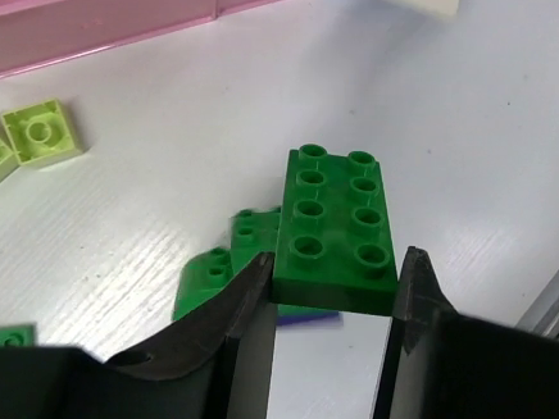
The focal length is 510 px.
A gripper closing on the green brick at [336, 253] needs an opening of about 3.1cm.
Between the dark green lego at [208, 272] and the green brick at [336, 253], the lens is nearest to the green brick.
